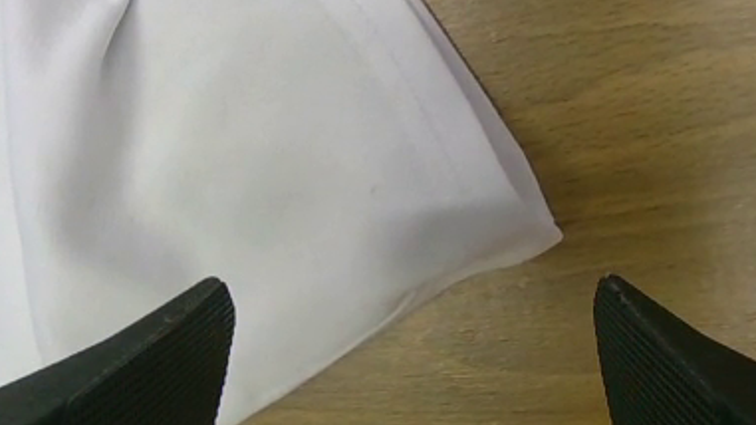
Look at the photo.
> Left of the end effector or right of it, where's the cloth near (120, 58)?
Easy: left.
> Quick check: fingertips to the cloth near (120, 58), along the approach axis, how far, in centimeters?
About 8.5 cm.
